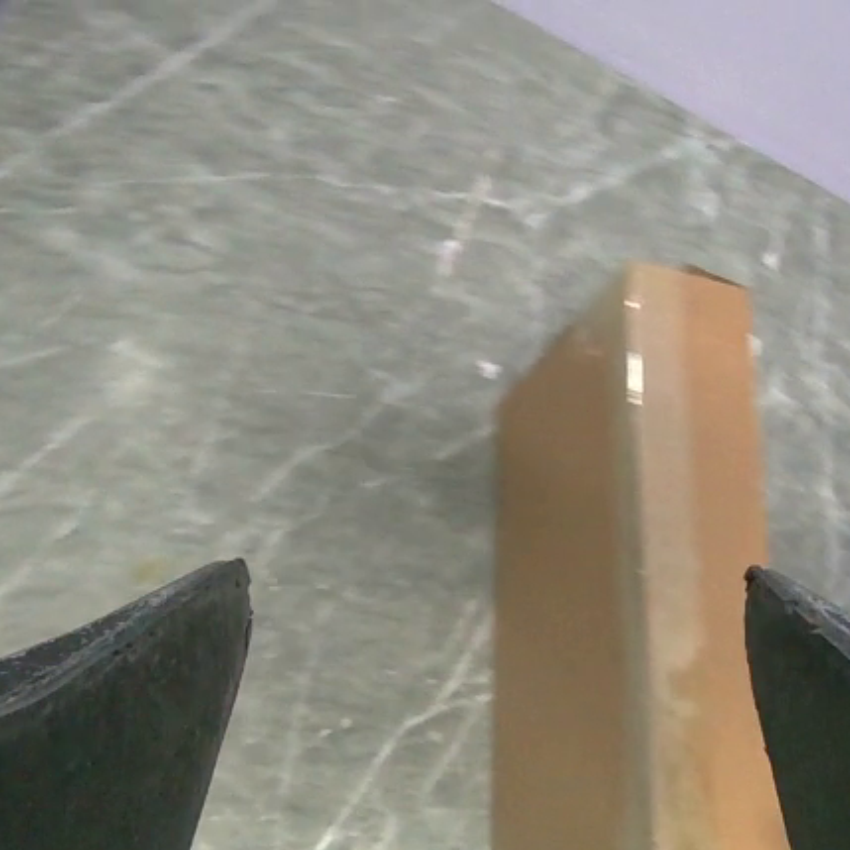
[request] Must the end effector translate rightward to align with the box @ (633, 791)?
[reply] Yes.
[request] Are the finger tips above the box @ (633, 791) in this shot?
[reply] Yes.
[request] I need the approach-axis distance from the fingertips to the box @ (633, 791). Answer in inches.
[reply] 1.1 inches.
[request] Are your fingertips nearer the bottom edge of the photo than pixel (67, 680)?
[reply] No.
